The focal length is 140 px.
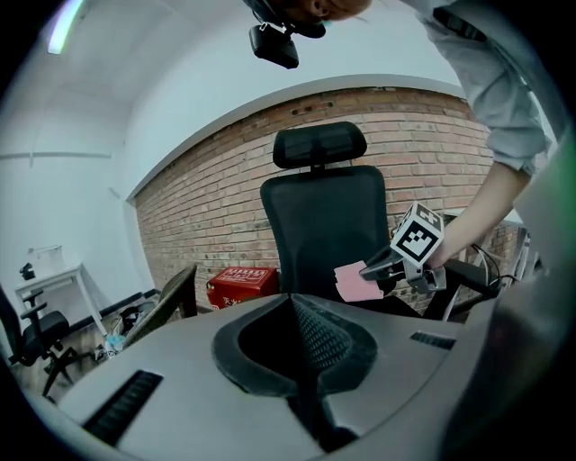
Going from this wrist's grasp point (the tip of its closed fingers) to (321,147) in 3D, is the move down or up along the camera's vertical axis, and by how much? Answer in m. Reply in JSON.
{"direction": "up", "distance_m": 0.370}

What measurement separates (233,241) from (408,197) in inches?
40.98

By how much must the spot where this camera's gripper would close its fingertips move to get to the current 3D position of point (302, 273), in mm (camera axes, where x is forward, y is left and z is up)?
(413, -65, -131)

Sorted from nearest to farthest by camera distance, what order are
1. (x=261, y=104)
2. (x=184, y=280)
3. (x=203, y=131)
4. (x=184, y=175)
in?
(x=184, y=280), (x=261, y=104), (x=203, y=131), (x=184, y=175)

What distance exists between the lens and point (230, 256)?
35.11 inches

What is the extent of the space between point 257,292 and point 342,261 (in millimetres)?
411

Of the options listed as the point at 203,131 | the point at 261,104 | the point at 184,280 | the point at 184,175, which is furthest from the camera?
the point at 184,175

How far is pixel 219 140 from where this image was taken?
781 millimetres

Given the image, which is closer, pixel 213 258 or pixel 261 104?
pixel 261 104

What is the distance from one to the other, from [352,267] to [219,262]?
3.025 ft

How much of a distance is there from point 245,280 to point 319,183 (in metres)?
0.619

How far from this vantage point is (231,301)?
69.0 centimetres

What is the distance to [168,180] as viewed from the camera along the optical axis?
101.0cm

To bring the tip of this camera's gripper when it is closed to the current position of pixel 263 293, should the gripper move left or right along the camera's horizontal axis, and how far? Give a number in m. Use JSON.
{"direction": "left", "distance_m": 0.112}

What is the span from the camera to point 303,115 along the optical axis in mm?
611

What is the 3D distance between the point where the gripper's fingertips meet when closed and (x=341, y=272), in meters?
0.279

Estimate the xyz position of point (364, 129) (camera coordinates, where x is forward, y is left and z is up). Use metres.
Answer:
(0.540, -0.404, 0.499)

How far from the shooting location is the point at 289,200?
0.559 meters

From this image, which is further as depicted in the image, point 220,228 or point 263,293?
point 220,228

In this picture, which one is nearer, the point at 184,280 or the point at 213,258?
the point at 184,280

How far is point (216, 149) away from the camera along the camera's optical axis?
798mm

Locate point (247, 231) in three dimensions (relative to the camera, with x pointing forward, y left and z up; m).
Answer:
(0.819, 0.226, -0.028)

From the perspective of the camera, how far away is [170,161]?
2.906 ft

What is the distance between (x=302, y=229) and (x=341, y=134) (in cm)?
41.4

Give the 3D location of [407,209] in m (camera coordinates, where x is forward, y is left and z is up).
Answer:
(0.539, -0.614, 0.090)

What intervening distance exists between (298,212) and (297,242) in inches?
4.95

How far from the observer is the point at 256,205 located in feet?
2.543
